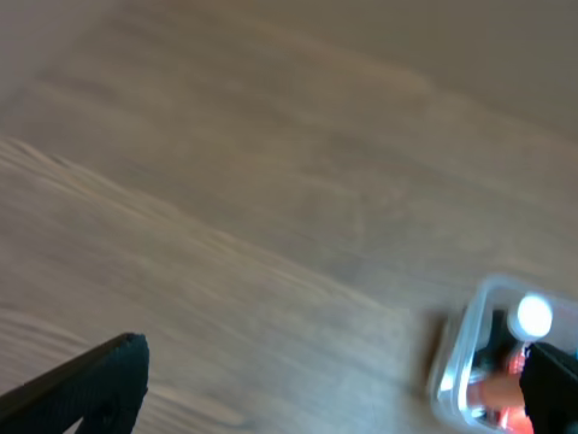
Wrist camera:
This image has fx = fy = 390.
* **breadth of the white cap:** 38 mm.
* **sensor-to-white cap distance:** 323 mm.
